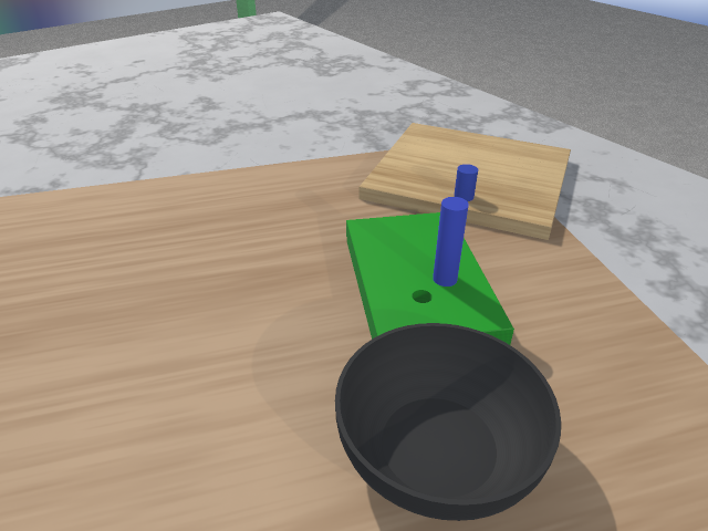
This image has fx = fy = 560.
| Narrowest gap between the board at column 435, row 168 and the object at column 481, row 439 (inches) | 6.0 |
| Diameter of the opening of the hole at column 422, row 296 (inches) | 0.5 |
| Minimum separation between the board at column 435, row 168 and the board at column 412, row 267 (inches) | 0.7 |
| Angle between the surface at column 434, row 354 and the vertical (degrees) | 27 |
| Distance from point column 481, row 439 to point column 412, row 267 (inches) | 4.7 |
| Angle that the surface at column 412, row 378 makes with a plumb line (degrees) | 49 |
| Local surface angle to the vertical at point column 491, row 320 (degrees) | 90 |
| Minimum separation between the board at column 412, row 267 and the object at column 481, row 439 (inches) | 0.4 |
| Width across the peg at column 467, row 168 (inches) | 0.6 |
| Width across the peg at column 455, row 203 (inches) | 0.6 |
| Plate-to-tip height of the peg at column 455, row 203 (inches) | 2.1 |
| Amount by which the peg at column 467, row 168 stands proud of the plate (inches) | 0.9 |
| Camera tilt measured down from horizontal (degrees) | 38 |
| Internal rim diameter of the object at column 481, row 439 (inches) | 3.7 |
